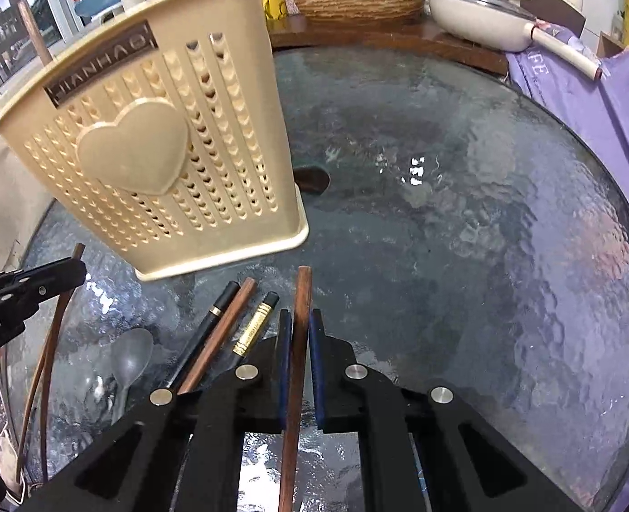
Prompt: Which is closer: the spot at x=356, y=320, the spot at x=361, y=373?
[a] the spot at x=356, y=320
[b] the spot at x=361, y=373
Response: [b]

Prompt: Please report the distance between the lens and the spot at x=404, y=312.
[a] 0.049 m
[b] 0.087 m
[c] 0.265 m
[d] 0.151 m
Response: [d]

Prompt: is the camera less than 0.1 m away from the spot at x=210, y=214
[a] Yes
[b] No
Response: [b]

